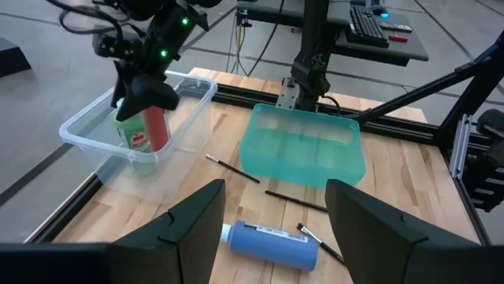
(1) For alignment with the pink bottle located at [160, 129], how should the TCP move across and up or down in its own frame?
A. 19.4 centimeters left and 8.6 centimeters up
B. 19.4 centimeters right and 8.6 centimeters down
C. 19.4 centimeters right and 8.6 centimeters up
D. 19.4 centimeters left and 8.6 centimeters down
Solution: D
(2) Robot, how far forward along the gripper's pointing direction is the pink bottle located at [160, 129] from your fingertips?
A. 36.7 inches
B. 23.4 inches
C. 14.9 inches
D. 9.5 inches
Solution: C
